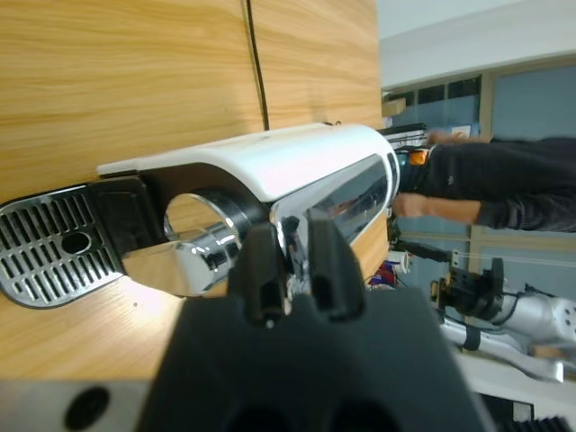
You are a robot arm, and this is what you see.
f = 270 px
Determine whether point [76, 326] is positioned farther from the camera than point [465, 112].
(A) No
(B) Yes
A
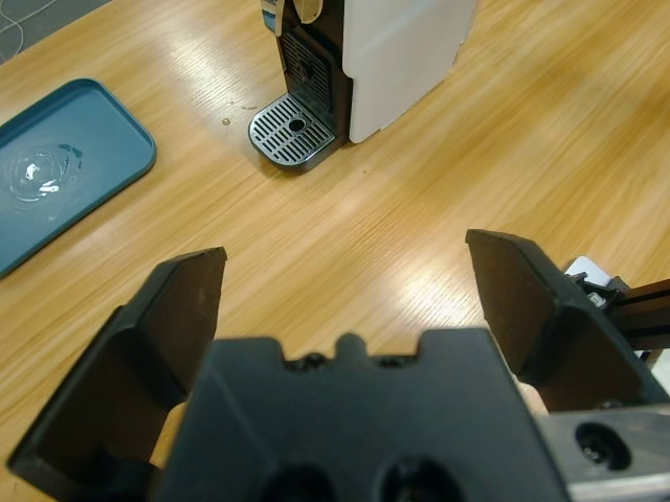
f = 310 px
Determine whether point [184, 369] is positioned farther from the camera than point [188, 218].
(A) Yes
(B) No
B
